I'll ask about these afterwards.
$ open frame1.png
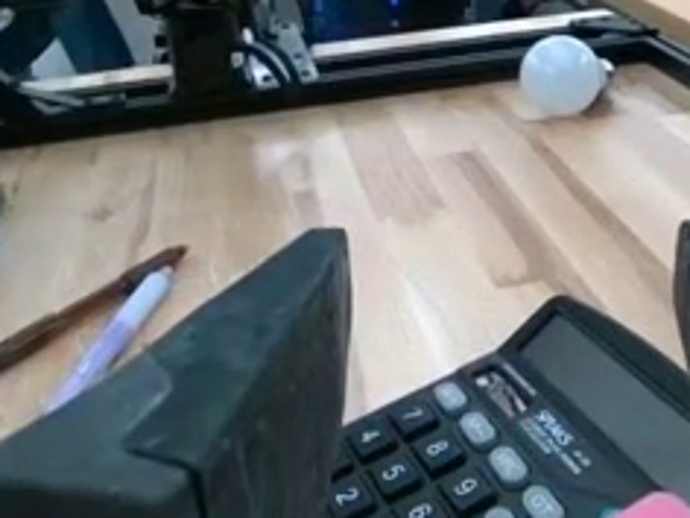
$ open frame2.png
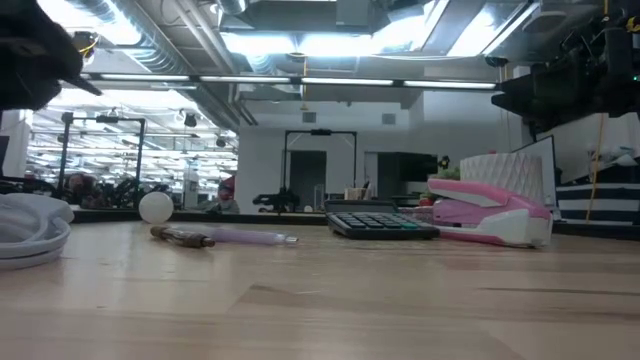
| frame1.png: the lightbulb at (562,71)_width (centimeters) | 5.7 |
